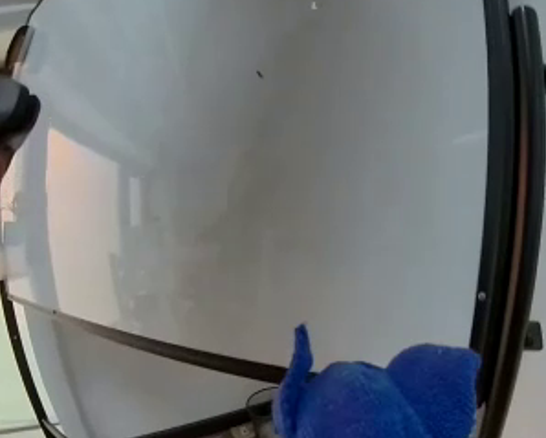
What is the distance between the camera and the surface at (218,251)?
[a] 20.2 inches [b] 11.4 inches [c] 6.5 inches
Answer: [b]
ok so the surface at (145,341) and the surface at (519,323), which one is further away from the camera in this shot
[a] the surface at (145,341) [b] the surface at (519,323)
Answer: [a]
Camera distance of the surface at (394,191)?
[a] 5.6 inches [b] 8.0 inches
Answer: [b]
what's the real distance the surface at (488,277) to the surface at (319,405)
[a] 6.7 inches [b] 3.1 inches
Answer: [a]
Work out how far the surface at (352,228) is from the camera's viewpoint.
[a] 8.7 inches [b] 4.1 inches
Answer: [a]
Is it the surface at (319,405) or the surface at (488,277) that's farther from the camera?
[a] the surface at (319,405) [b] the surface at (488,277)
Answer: [b]
